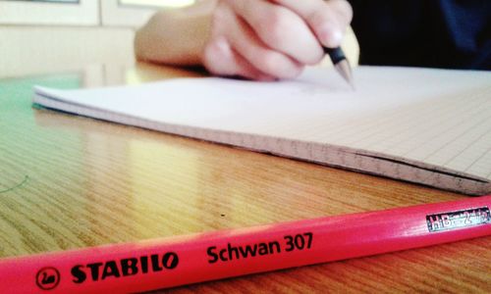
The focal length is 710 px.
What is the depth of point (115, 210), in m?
0.300
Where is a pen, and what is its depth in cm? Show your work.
Pixel: (341, 64)
Opposite edges: (331, 48), (354, 88)
Apparent size = √((354 - 331)² + (88 - 48)²) = 46 px
Actual size ≈ 3.2 cm
Distance from the camera = focal length · actual size / apparent size = 710 · 3.2 / 46 = 49.4 cm
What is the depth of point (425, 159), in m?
0.319
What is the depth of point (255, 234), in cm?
27.1
